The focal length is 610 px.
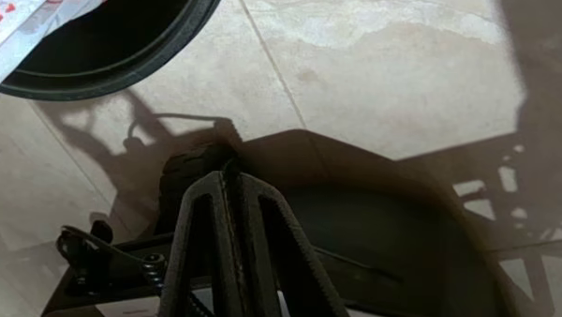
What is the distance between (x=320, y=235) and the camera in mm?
583

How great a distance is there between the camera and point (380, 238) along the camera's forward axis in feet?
1.95

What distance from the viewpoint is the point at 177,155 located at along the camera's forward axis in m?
0.71

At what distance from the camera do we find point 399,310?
507 mm
